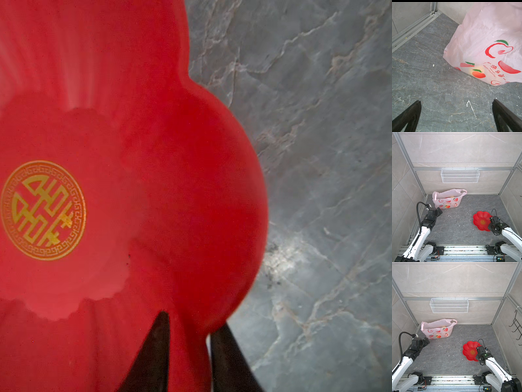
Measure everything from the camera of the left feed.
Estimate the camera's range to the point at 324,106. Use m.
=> Around 0.12 meters.
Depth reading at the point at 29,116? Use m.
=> Around 0.13 meters.
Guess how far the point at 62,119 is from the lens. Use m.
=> Around 0.13 meters.
